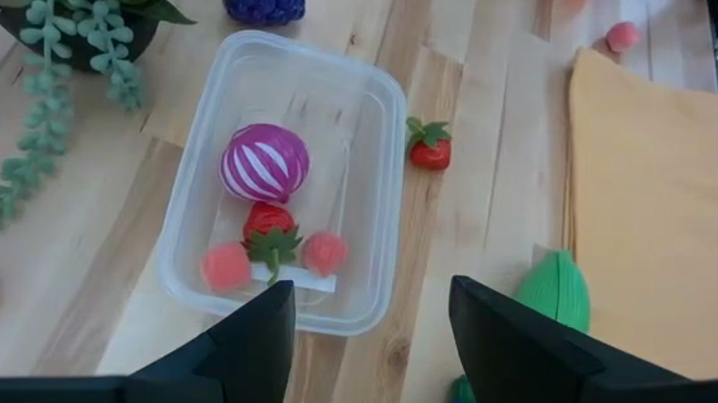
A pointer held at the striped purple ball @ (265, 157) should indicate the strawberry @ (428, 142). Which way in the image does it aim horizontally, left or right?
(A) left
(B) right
B
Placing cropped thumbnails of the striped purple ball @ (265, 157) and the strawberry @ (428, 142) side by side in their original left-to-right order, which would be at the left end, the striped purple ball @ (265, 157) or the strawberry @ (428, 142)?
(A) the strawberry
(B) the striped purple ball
B
